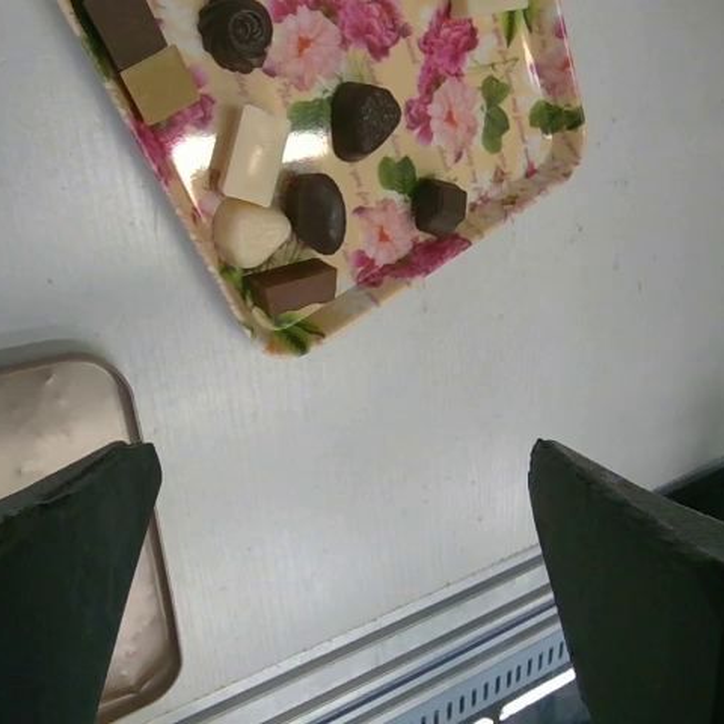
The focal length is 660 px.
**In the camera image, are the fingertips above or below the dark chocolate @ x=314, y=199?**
Below.

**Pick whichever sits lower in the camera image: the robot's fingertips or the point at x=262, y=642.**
The point at x=262, y=642.

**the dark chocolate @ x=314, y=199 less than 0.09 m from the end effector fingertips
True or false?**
False.

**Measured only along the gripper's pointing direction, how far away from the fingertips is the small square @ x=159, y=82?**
0.151 m.

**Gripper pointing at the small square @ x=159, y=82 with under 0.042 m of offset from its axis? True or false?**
False.

